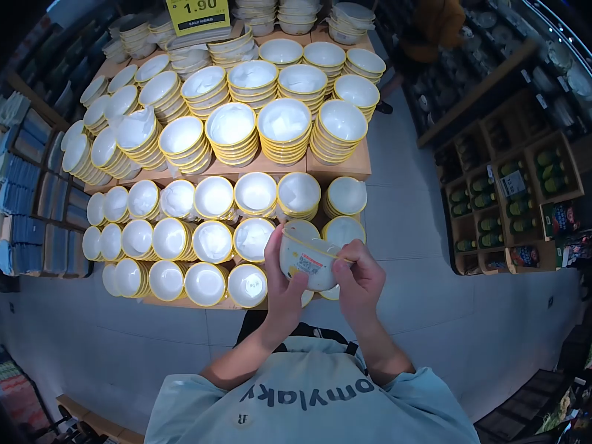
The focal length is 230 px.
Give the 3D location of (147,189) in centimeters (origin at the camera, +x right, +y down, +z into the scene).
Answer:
(-49.7, -11.5, 63.7)

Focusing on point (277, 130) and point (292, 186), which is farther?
point (292, 186)

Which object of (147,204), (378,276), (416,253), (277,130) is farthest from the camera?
(416,253)

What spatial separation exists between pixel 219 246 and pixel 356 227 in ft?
1.336

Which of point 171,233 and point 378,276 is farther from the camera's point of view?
point 171,233

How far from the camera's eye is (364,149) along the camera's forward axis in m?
0.644

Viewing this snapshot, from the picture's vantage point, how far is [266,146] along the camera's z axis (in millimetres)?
542

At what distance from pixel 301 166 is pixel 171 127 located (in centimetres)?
38.0

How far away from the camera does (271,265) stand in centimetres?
32.3

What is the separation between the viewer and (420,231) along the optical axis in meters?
1.820

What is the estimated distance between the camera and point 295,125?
1.611 ft

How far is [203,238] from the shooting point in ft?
2.026

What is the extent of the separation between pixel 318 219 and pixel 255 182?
0.230 meters

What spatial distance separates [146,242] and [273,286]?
0.527 metres

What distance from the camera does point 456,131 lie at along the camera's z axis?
5.014ft

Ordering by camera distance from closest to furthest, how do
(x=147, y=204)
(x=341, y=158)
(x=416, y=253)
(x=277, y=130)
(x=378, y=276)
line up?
(x=378, y=276) → (x=277, y=130) → (x=341, y=158) → (x=147, y=204) → (x=416, y=253)

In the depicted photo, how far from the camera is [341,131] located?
0.529 m

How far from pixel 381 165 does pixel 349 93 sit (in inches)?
59.86

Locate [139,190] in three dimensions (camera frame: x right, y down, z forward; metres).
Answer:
(-0.505, -0.110, 0.600)

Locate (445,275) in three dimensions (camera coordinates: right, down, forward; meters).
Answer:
(1.393, 0.481, 1.735)

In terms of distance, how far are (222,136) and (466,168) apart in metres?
1.885

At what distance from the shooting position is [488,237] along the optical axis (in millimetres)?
1250

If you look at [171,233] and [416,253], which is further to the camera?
[416,253]
